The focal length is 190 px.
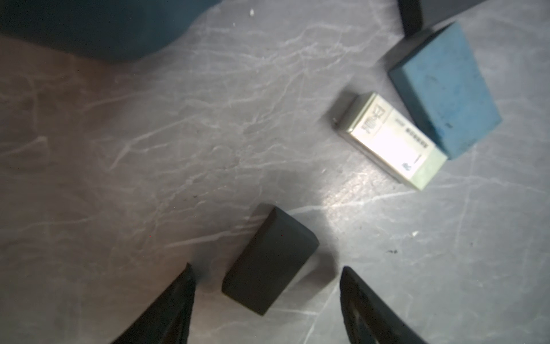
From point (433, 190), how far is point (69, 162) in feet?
0.550

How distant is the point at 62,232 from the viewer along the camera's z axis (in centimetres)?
8.9

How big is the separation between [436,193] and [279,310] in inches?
3.86

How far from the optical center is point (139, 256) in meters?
0.093

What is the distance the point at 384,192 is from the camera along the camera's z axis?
0.093 metres

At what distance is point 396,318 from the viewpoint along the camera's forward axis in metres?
0.064

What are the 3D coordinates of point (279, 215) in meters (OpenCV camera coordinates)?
(0.005, 0.019, 0.086)

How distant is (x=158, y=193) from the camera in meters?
0.088

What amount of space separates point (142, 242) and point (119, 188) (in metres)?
0.026

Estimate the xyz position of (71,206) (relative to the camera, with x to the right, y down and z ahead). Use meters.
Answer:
(-0.089, 0.016, 0.087)

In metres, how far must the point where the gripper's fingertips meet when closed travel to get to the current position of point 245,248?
0.018

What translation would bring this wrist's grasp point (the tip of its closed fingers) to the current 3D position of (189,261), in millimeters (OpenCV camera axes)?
(-39, -8, 0)

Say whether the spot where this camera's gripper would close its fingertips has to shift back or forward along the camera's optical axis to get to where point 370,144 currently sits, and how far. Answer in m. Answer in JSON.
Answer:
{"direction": "back", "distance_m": 0.019}

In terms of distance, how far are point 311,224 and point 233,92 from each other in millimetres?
68

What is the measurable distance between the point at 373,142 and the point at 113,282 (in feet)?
0.444

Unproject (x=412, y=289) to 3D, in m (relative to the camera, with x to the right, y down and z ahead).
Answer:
(0.079, 0.062, 0.105)

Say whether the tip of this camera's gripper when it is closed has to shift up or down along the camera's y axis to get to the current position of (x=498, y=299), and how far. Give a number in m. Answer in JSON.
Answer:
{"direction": "down", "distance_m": 0.019}

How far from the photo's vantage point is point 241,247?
95 mm

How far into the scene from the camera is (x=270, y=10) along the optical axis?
7.5 centimetres

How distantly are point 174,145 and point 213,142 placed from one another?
1.7cm

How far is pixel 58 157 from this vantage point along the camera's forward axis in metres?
0.082

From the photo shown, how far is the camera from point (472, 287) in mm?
107
